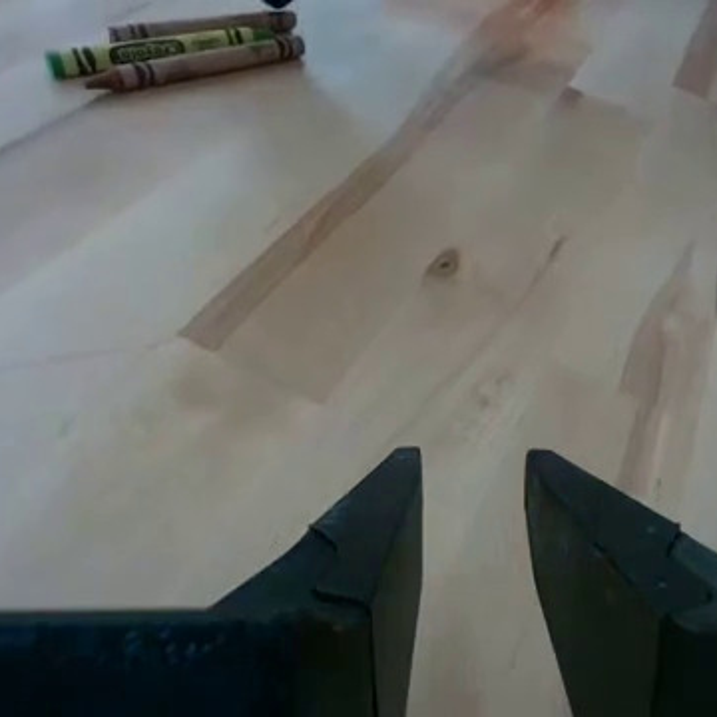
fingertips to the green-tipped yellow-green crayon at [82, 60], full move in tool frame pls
left by 13.3 centimetres / up by 8.0 centimetres / forward by 16.1 centimetres
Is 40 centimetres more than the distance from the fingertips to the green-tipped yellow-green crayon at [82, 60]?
yes
